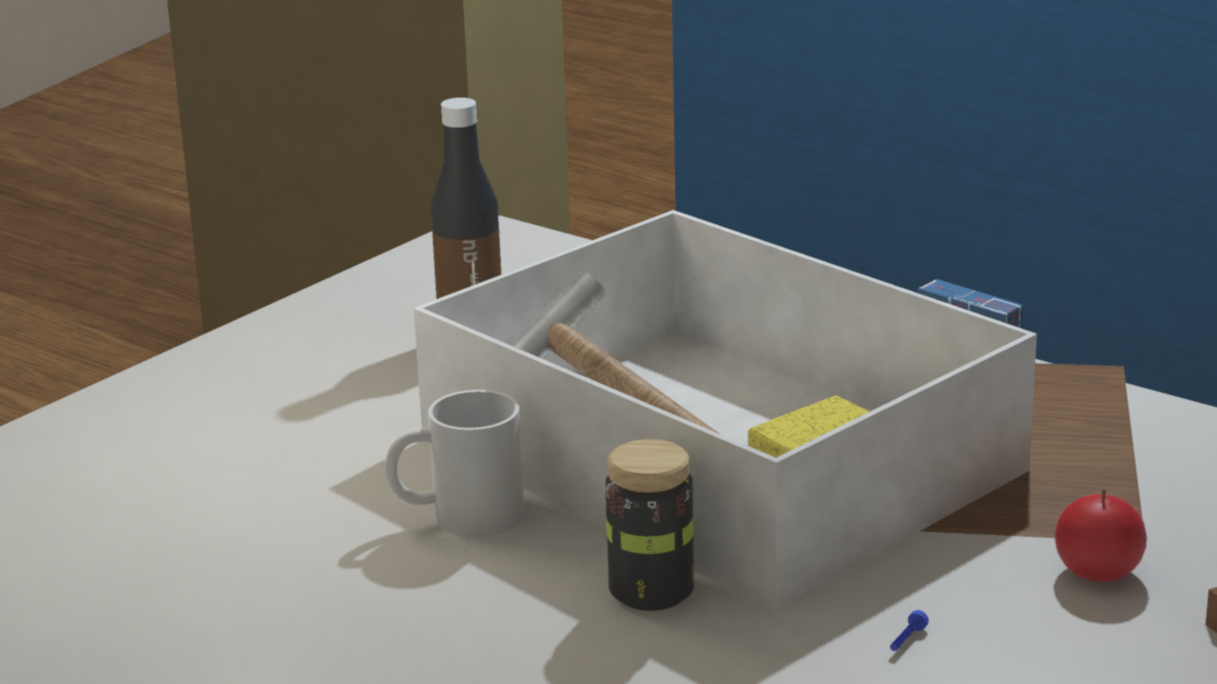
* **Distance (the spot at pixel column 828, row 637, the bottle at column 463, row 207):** 0.58 m.
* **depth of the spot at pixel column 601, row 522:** 1.79 m.
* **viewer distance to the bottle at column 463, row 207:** 2.02 m.
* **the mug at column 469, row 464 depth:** 1.75 m.
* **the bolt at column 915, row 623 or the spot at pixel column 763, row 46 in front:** The bolt at column 915, row 623.
